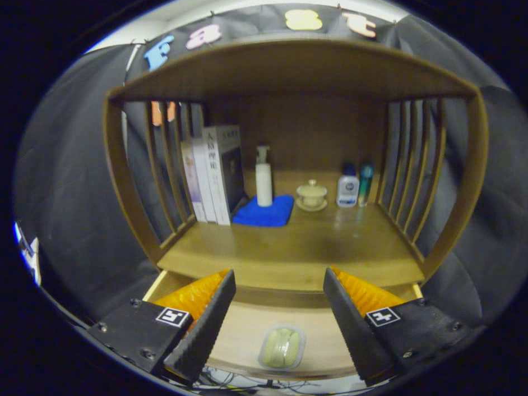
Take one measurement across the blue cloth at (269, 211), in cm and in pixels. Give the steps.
Real span ≈ 14.3 cm
Edge pixels: (236, 213), (291, 210)
Span in the image = √((291 − 236)² + (213 − 210)²) = 55 px
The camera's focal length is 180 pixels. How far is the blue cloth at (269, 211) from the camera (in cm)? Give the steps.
Distance = focal length × real span ÷ span in the image = 180 × 14.3 ÷ 55 = 46.8 cm
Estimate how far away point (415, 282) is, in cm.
22.4
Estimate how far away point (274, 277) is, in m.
0.276
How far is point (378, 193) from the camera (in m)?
0.500
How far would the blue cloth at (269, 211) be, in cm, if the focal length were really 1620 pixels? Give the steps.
Distance = focal length × real span ÷ span in the image = 1620 × 14.3 ÷ 55 = 421.2 cm
